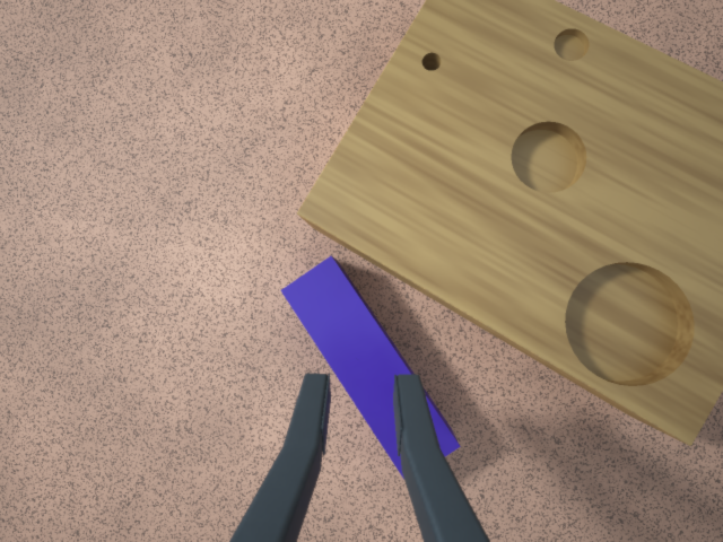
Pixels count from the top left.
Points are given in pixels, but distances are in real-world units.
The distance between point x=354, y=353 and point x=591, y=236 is 119 mm.
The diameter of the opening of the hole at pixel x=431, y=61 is 9 mm.
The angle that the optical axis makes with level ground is 84°.
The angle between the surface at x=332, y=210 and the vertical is 90°.
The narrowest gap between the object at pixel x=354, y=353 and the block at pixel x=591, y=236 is 8 mm.
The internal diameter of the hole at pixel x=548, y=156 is 32 mm.
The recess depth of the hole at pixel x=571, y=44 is 4 mm.
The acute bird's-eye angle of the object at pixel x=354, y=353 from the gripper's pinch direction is 55°.
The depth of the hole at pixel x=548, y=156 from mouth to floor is 8 mm.
